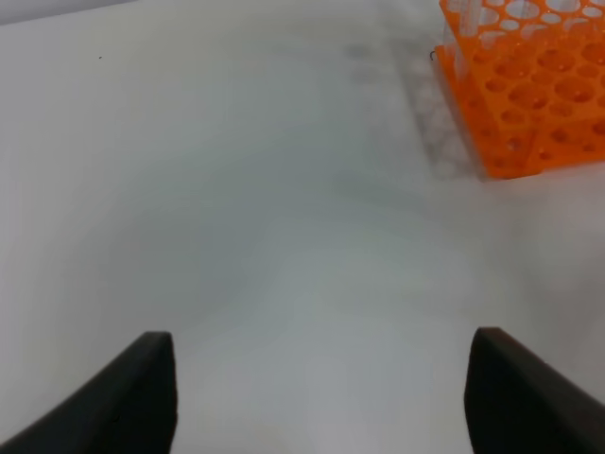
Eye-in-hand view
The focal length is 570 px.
Depth-wise, the point at (325,143) exceeds the point at (28,411) by 12cm.
The depth of the point at (477,185) is 43cm.
Between the point at (119,184) and the point at (347,419), the more distant from the lens is the point at (119,184).
The distance from the point at (200,141) to the point at (119,184) is 8cm.
Looking through the camera, the point at (110,15) is about 61cm away.
From the viewpoint of this photo, the point at (200,141) is 48cm away.
